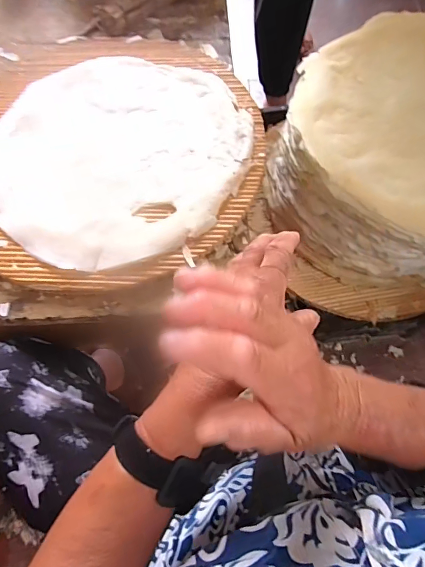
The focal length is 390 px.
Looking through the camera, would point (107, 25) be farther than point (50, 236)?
Yes

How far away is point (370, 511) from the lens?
0.833 ft

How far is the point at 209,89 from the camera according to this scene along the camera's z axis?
544 mm

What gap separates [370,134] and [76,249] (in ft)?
1.289

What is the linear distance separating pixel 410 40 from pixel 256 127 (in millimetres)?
242

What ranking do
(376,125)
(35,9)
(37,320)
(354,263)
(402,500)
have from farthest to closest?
(35,9) > (354,263) > (376,125) > (37,320) > (402,500)

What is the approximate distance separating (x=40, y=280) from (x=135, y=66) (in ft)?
1.147

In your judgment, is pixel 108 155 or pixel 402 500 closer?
pixel 402 500

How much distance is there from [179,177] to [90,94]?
198 mm

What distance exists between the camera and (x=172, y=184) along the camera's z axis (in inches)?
18.86

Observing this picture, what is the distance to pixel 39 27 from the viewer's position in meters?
0.641

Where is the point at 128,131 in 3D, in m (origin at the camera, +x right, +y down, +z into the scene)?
(-0.114, -0.206, 0.524)

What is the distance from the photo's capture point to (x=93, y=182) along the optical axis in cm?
48.8

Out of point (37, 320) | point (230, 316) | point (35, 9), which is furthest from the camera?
point (35, 9)

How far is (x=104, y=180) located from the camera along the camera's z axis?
48.8 cm

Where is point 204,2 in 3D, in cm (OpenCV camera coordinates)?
(-1.4, -48.1, 65.4)

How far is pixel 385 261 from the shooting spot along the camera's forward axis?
1.816ft

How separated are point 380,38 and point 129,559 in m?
0.661

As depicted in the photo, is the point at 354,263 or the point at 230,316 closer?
the point at 230,316

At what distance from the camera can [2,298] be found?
1.459ft

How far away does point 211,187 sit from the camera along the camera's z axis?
1.548 feet

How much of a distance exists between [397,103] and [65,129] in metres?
0.444

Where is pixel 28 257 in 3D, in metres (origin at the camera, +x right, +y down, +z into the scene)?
(-0.213, -0.031, 0.450)
